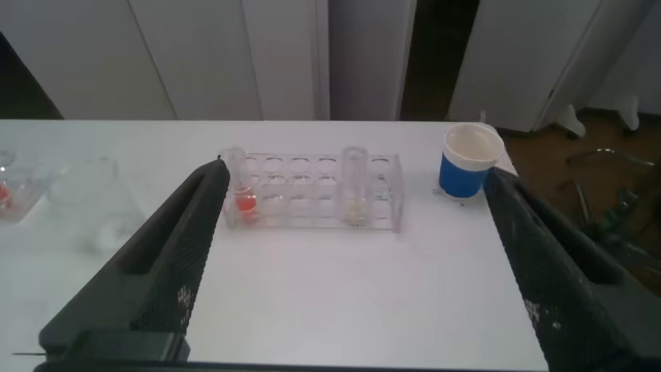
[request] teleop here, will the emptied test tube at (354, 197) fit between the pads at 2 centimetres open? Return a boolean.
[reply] false
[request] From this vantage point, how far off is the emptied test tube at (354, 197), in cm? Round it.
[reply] 43 centimetres
